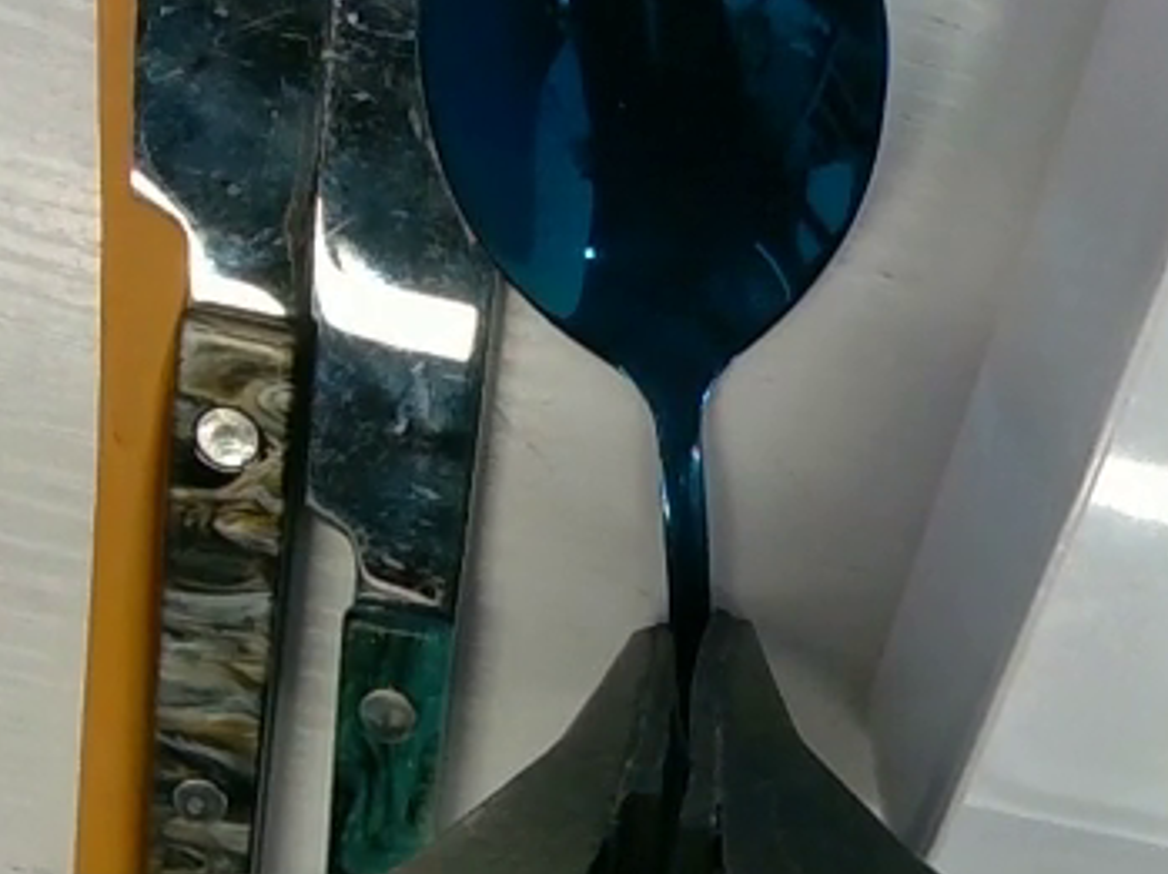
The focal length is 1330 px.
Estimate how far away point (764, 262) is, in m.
0.120
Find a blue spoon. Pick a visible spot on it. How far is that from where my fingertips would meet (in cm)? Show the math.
Where the fingertips would meet: at (696, 653), depth ≈ 14.9 cm
Blue spoon: at (650, 35), depth ≈ 11.1 cm
Ahead = object depth - fingertip depth = 11.1 - 14.9 = -3.8 cm
Right of the fingertips ≈ -0.3 cm
Down from the fingertips ≈ -5.7 cm
Total distance = √(ahead² + right² + down²) = √((-3.8)² + (-0.3)² + (-5.7)²) = 6.9 cm
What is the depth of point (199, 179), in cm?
12.6
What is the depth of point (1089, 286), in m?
0.130
